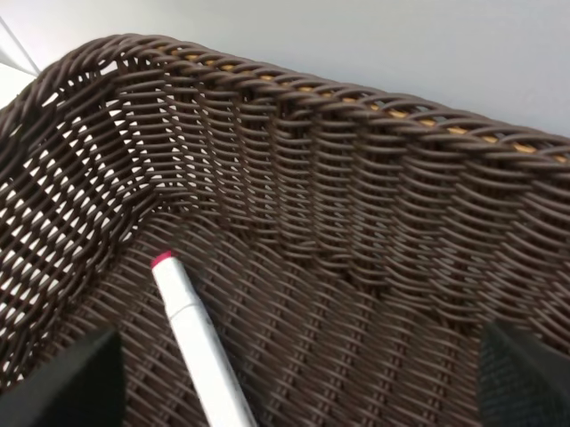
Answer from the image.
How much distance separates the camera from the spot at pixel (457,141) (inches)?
Approximately 10.5 inches.

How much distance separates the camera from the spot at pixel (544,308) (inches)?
Approximately 12.2 inches.

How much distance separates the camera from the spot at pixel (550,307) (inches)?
Approximately 12.0 inches.

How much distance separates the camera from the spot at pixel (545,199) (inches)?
Approximately 10.4 inches.

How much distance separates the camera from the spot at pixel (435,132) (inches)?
Approximately 10.6 inches.

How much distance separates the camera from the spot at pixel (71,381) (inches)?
Approximately 4.1 inches.

